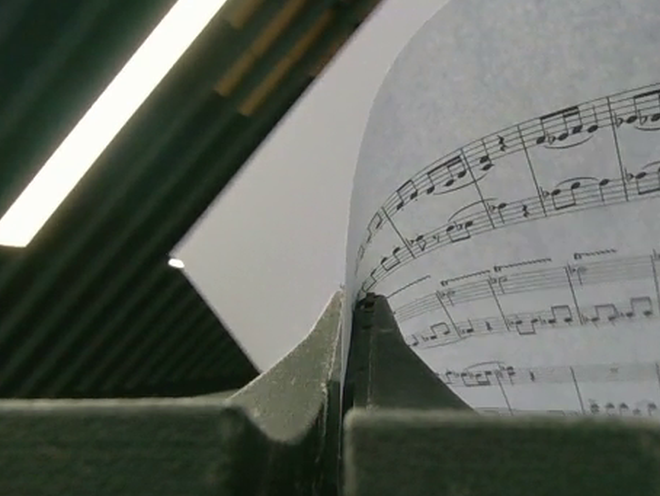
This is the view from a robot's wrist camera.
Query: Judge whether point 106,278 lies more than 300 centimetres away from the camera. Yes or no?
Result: yes
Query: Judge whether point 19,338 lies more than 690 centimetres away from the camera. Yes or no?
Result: no
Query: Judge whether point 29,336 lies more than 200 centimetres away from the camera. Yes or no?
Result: yes
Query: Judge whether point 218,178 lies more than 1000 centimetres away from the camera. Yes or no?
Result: no
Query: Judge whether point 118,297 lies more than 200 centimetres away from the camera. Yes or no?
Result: yes
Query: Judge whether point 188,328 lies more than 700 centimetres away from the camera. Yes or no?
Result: no
